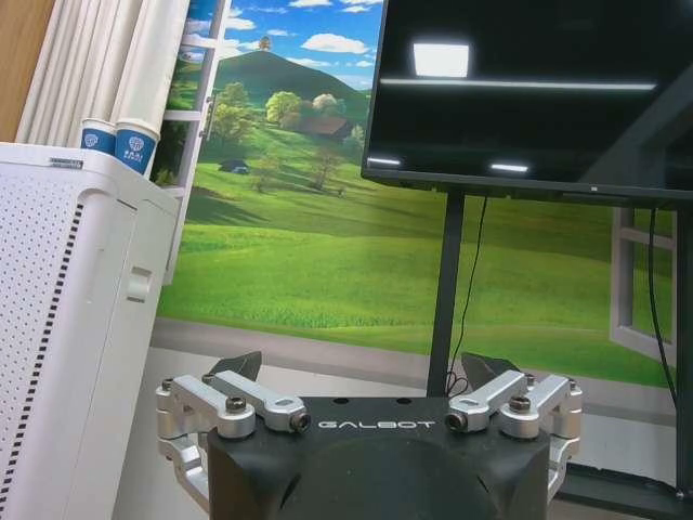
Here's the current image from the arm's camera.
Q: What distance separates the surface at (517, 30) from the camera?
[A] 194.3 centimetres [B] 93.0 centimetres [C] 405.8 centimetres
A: B
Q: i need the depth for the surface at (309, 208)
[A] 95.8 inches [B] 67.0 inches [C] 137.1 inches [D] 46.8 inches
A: D
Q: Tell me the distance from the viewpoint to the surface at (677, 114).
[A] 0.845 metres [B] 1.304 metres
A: A
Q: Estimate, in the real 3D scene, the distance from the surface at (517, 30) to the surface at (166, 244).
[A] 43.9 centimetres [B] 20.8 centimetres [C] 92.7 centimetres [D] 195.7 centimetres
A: C
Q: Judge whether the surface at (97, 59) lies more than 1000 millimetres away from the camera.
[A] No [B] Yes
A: B
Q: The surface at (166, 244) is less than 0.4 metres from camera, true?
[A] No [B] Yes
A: A
